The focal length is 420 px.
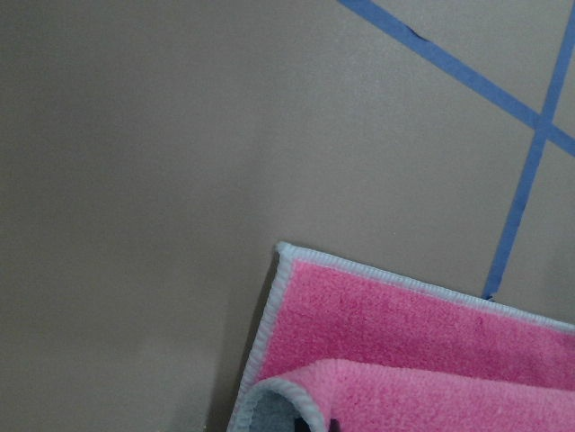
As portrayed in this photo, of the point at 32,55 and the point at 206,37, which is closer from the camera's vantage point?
the point at 32,55

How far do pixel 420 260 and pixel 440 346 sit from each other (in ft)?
0.152

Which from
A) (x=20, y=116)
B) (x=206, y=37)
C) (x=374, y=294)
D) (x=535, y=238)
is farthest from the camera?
(x=535, y=238)

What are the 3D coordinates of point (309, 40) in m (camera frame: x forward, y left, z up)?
(0.198, -0.010, 0.084)

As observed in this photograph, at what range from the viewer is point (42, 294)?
0.536 feet

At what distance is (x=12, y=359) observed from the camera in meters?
0.160

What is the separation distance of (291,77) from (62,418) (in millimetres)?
175

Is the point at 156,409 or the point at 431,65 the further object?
the point at 431,65

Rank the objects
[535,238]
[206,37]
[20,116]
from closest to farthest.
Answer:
[20,116] → [206,37] → [535,238]

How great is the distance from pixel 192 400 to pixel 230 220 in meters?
0.080

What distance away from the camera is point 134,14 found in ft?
0.568

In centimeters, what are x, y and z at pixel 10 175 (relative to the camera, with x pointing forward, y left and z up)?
(15.9, 10.6, 1.6)

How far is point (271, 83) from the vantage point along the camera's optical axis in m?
0.192

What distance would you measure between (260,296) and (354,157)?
0.082 meters

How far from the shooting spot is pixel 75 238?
0.548ft

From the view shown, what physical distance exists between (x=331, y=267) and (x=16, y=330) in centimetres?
13.3

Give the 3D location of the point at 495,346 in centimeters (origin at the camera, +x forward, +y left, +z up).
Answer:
(23.1, -11.5, -7.1)

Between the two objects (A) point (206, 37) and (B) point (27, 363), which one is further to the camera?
(A) point (206, 37)

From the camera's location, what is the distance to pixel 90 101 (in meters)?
0.168

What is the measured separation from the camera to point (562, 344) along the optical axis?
248 mm

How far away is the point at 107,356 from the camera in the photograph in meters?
0.171

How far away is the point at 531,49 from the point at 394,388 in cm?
20.6

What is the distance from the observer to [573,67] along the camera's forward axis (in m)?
0.253
